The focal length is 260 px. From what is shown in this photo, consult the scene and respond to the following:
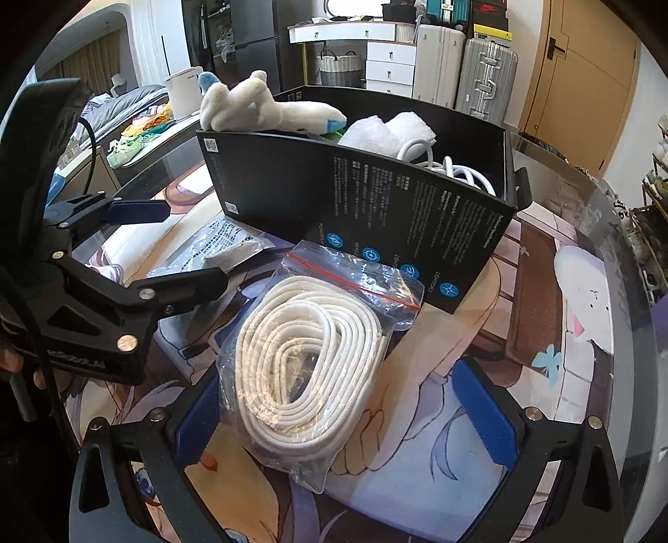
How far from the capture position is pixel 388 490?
0.084 metres

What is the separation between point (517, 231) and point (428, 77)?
1725 millimetres

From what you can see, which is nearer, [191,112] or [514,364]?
[514,364]

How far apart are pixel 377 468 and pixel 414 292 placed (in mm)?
85

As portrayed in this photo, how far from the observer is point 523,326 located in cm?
12.7

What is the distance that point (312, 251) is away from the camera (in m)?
0.139

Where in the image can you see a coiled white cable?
[451,166]

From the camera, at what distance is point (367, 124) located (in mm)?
100

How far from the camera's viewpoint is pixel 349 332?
0.344 ft

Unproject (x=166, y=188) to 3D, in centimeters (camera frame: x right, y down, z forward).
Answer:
(-19.7, -11.0, 21.3)

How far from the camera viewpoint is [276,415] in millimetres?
84

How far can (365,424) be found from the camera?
10.1cm

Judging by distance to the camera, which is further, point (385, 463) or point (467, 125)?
point (467, 125)

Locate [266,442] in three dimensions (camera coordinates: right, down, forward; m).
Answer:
(-0.029, 0.056, 0.078)

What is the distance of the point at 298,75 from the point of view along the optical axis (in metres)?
1.601

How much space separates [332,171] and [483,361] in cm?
11.8

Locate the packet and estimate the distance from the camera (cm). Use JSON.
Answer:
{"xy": [221, 247], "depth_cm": 14.1}

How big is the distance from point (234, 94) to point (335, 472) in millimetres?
188

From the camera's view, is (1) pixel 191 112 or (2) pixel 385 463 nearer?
(2) pixel 385 463
